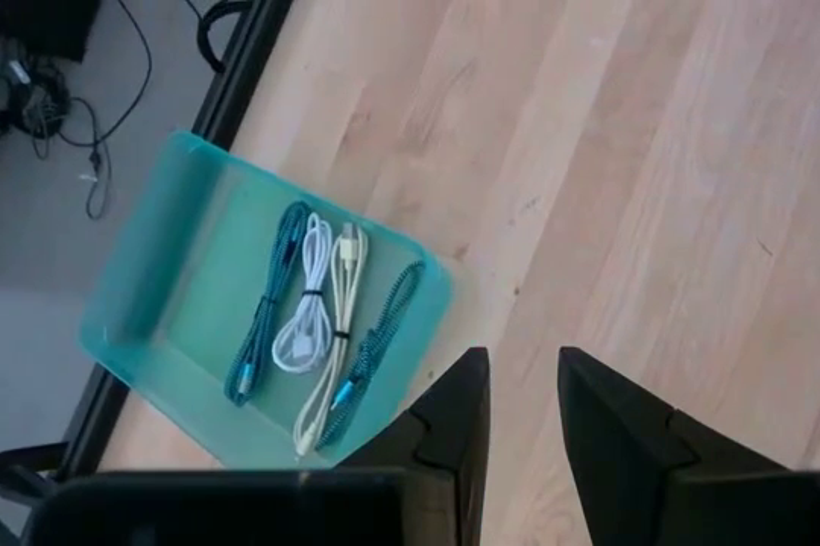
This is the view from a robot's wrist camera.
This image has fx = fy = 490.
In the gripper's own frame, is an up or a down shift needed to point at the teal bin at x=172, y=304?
To aim directly at the teal bin at x=172, y=304, the end effector must shift, in its own frame, down.
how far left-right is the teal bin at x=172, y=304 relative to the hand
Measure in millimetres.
With respect to the gripper tips, the lateral displacement of the teal bin at x=172, y=304 is 284 millimetres left.
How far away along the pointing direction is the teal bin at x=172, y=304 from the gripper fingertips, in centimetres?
Measured along the approach axis, the fingertips are short of the teal bin at x=172, y=304 by 30.9 centimetres.
